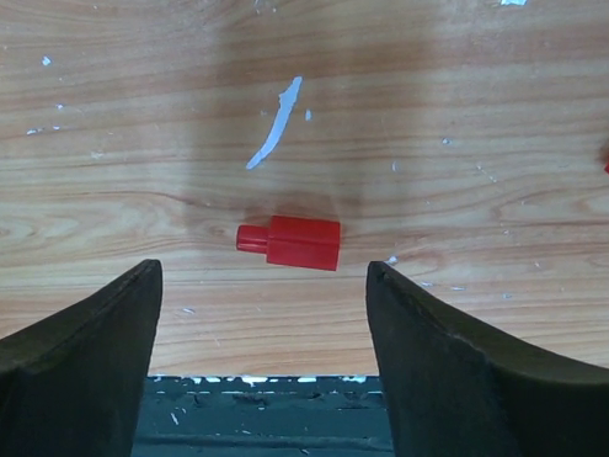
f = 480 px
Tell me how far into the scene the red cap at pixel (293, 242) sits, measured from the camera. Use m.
0.155
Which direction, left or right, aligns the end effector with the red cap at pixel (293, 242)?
right
